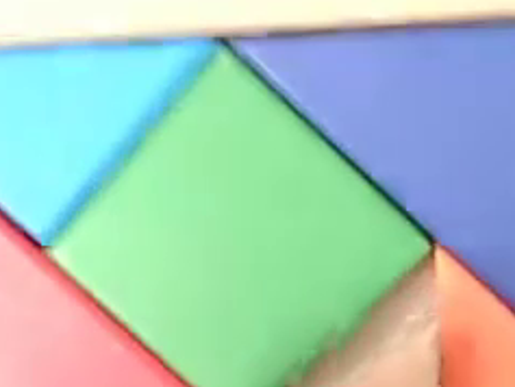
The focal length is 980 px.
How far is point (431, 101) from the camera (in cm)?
12.3
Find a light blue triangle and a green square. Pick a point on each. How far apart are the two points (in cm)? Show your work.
Light blue triangle: at (35, 122), depth ≈ 12.9 cm
Green square: at (237, 242), depth ≈ 13.0 cm
Offset across the image ≈ 3.1 cm
Depth offset = 13.0 − 12.9 = 0.1 cm
Distance = √(offset across the image² + depth offset²) = √(3.1² + 0.1²) = 3.1 cm
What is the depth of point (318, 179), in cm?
12.6
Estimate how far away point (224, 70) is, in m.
0.125
